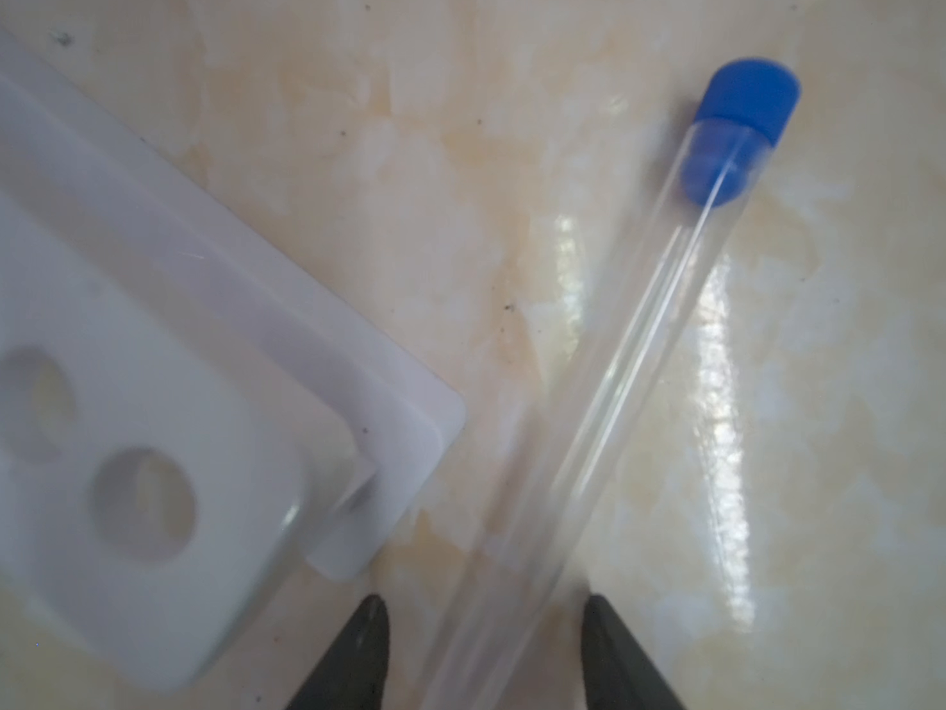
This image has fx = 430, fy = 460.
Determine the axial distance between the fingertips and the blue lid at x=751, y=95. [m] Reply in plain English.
The approach-axis offset between the TCP and the blue lid at x=751, y=95 is 0.028 m.

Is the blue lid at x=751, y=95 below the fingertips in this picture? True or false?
False.

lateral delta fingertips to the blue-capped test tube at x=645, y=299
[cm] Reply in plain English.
Centering the tool tip on the blue-capped test tube at x=645, y=299 calls for a sideways translation of 3.6 cm right.

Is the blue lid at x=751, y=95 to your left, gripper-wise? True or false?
False

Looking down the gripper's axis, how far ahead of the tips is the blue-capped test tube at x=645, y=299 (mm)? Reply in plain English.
The approach-axis offset between the TCP and the blue-capped test tube at x=645, y=299 is 27 mm.

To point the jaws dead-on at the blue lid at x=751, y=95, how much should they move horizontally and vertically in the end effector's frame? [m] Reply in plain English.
The in-plane displacement from the gripper axis to the blue lid at x=751, y=95 amounts to 0.050 m right and 0.095 m up.

